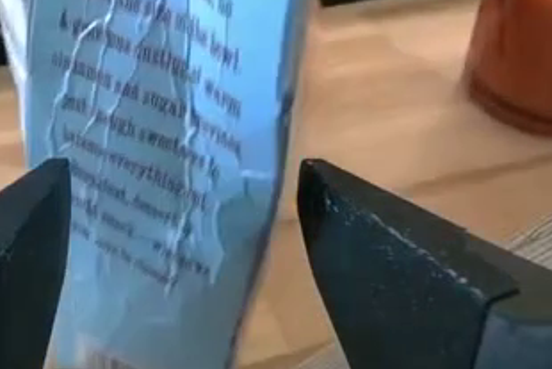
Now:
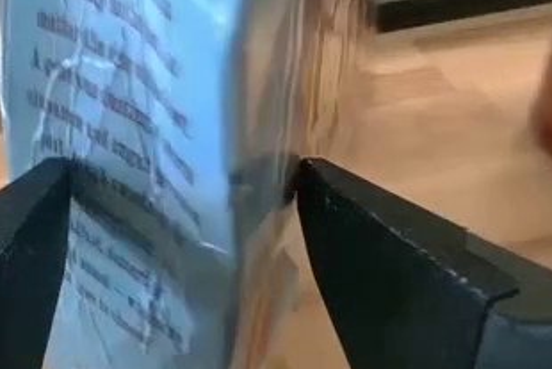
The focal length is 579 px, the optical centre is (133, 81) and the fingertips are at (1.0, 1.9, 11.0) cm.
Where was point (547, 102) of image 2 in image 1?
[474, 62]
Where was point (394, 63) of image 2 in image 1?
[344, 31]
